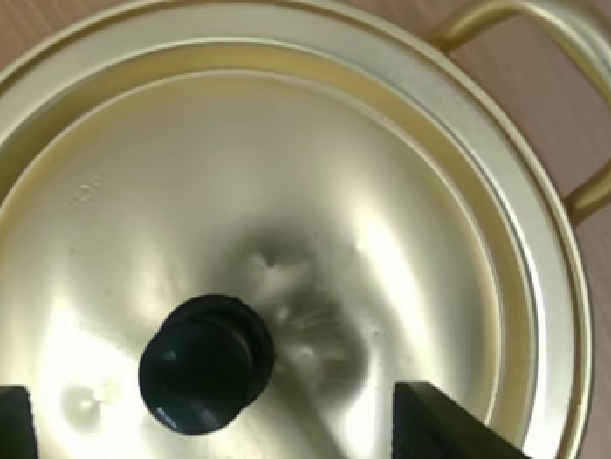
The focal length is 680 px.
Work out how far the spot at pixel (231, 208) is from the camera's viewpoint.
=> 16.7 centimetres
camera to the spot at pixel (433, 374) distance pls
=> 16.5 centimetres
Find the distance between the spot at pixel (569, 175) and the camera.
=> 22.6 centimetres
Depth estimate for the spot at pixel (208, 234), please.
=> 16.7 centimetres
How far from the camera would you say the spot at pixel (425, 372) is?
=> 16.5 centimetres
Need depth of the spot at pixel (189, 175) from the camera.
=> 16.7 centimetres
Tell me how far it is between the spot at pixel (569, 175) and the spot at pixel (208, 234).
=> 12.7 centimetres
